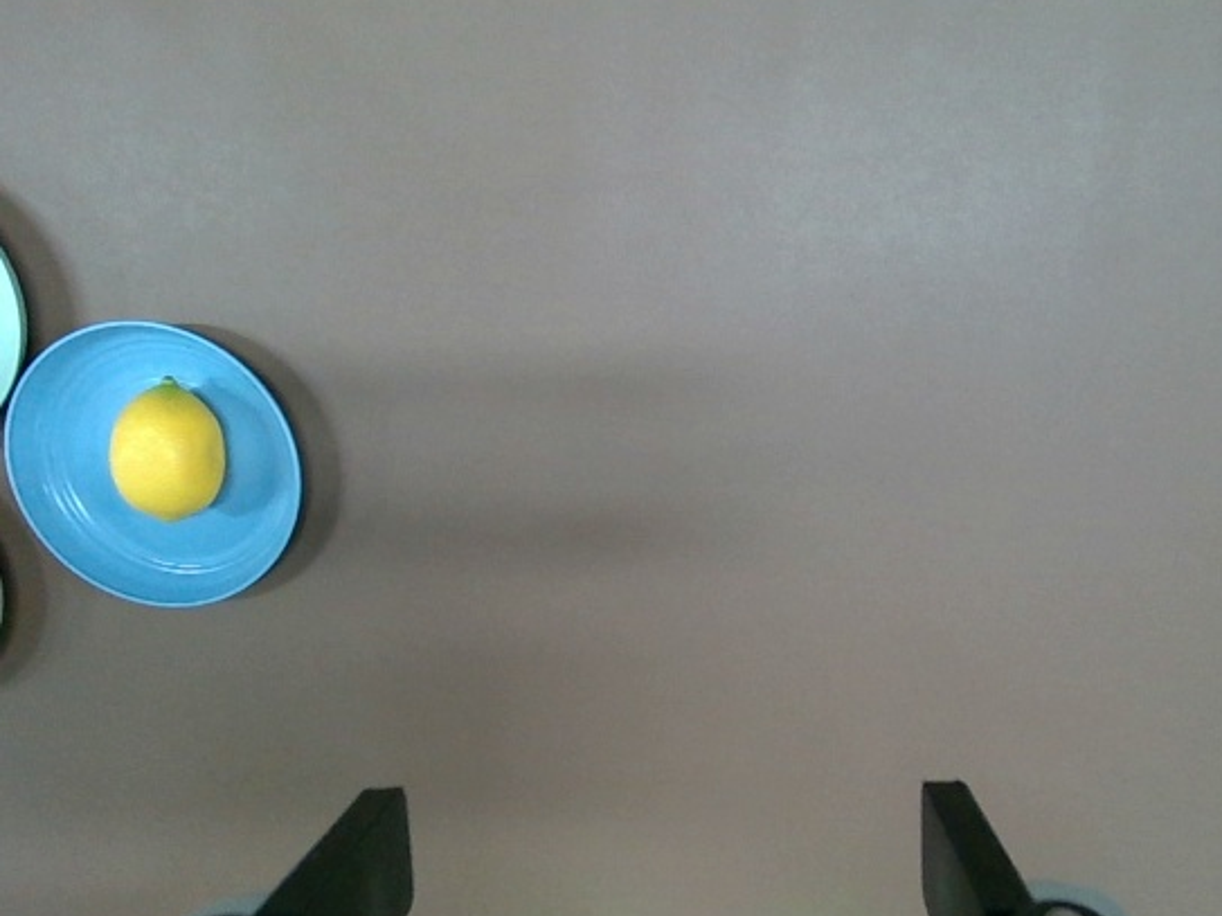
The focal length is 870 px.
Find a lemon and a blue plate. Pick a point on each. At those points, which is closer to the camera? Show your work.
Lemon: pixel (167, 442), depth: about 54.4 cm
Blue plate: pixel (196, 559), depth: about 61.1 cm
Depths: 54.4 < 61.1
Closer: lemon
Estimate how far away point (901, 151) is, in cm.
55.3
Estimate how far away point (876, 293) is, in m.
0.574
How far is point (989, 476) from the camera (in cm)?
60.3
